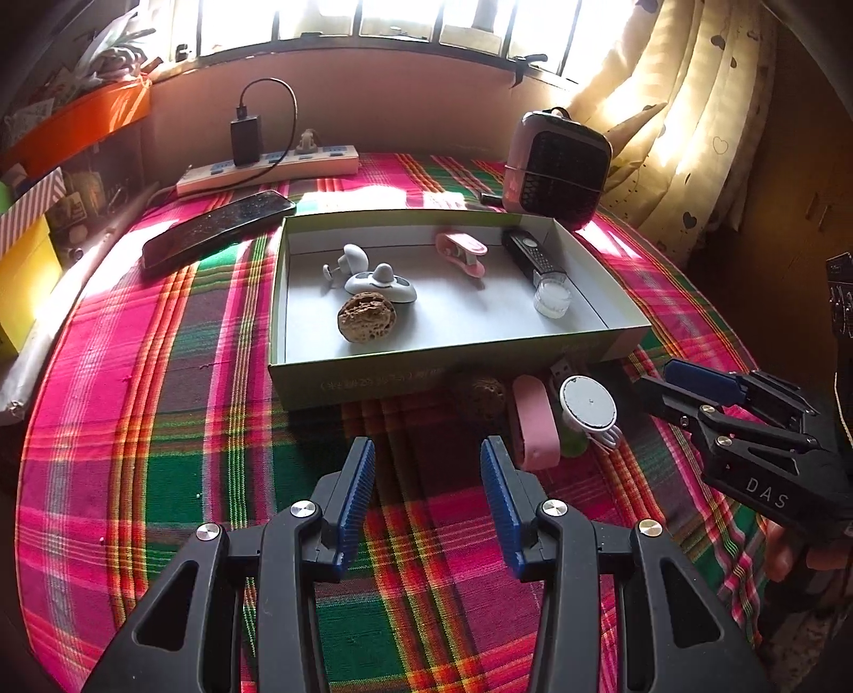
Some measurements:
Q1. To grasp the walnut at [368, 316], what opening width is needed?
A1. About 1.2 in.

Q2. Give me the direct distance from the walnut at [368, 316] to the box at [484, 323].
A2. Roughly 3.3 in in a straight line.

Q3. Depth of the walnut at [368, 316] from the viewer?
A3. I'd say 6.6 in.

